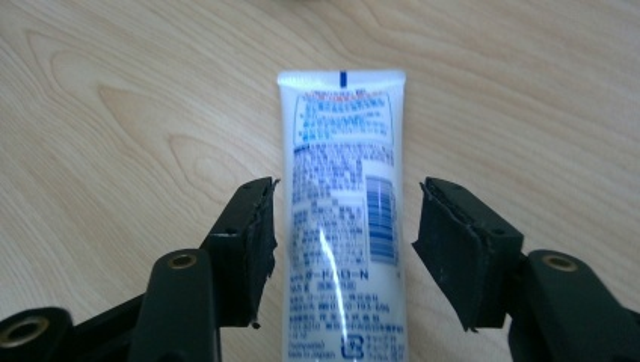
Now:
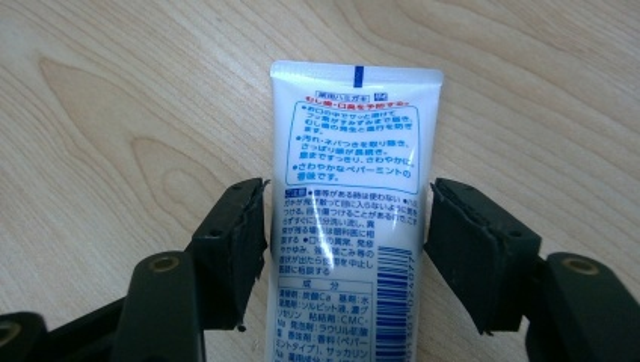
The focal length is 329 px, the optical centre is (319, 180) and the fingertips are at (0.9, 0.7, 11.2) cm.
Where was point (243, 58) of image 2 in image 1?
[256, 76]
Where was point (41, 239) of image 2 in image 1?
[92, 217]
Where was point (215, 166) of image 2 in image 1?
[235, 152]
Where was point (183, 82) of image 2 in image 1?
[210, 95]
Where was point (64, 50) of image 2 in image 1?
[118, 80]
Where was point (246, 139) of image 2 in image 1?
[260, 131]
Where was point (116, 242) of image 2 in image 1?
[155, 215]
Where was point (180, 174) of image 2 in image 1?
[207, 159]
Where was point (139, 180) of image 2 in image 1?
[175, 166]
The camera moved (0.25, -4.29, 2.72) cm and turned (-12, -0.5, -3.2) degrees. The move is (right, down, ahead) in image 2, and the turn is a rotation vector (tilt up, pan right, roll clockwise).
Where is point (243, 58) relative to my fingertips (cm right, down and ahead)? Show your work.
Match in image 1: (256, 76)
Lens distortion: small
With the camera's turn undone = (256, 76) rotated by (12, 0.5, 3.2) degrees = (262, -10)
Parallax in y = -10 - 58 = -68 px
Pixels from centre = -10 - 180 = -190 px
Depth = (focal length · move down - pixels from centre · move ahead) / parallax = (329 · (-4.29) - (-190) · 2.72) / (-68) = (-1411.41 - (-516.8)) / (-68) = -894.61 / (-68) = 13.2 cm
Right of the camera = (x - centre x) · depth / focal length = (243 - 319) · 13.2 / 329 = -3.0 cm
Down from the camera = (y - centre y) · depth / focal length = (58 - 180) · 13.2 / 329 = -4.9 cm
Offset = (right, down, depth) - fingertips = (-3.0, -4.9, 13.2) - (0.9, 0.7, 11.2) = (-3.9, -5.6, 2.0) cm
Is that point where the fingertips would close? no
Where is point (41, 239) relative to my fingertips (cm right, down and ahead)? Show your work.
Match in image 1: (92, 217)
Lens distortion: small
With the camera's turn undone = (92, 217) rotated by (12, 0.5, 3.2) degrees = (96, 135)
Parallax in y = 135 - 239 = -104 px
Pixels from centre = 135 - 180 = -45 px
Depth = (focal length · move down - pixels from centre · move ahead) / parallax = (329 · (-4.29) - (-45) · 2.72) / (-104) = (-1411.41 - (-122.4)) / (-104) = -1289.01 / (-104) = 12.4 cm
Right of the camera = (x - centre x) · depth / focal length = (41 - 319) · 12.4 / 329 = -10.5 cm
Down from the camera = (y - centre y) · depth / focal length = (239 - 180) · 12.4 / 329 = 2.2 cm
Offset = (right, down, depth) - fingertips = (-10.5, 2.2, 12.4) - (0.9, 0.7, 11.2) = (-11.4, 1.5, 1.2) cm
Is that point where the fingertips would close? no
